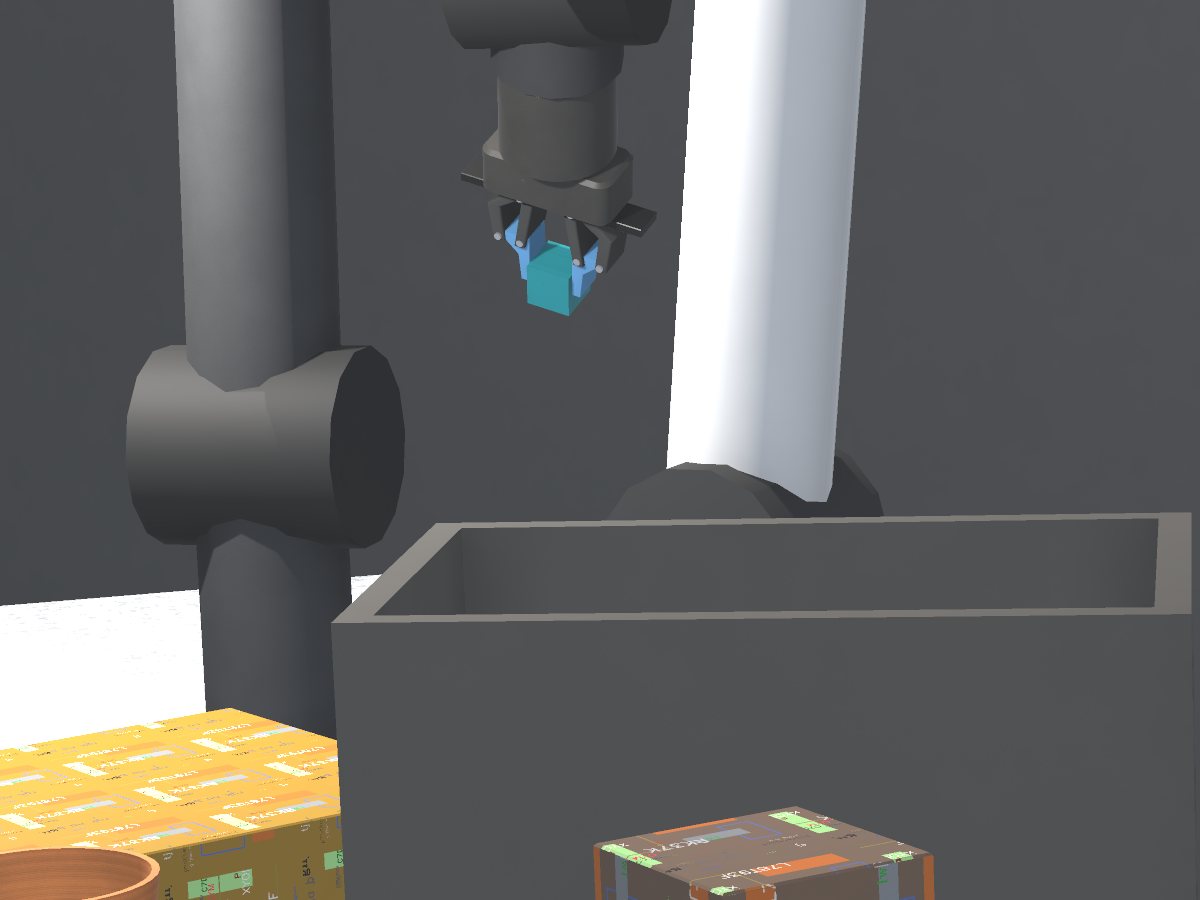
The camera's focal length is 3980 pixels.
camera to the cube @ (552,279) distance pls
Tell me briefly.
Answer:
Close to 239 cm.
How far off is the point at (1023,885) from whoever took this picture? Tell me briefly.
Answer:
138 cm.
How distant is the point at (206,691) from the cube @ (552,279)? Tell me briefly.
Answer:
Looks like 48 cm.
